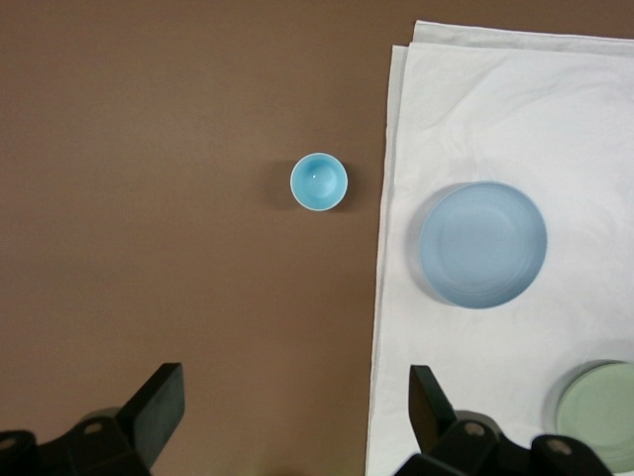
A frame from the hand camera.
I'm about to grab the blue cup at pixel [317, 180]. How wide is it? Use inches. approximately 3.3 in
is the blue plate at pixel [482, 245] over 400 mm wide no
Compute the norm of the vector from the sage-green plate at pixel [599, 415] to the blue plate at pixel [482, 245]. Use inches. approximately 14.5 in
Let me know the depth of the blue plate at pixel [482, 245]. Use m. approximately 0.595 m
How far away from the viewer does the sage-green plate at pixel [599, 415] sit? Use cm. approximately 64.7 cm
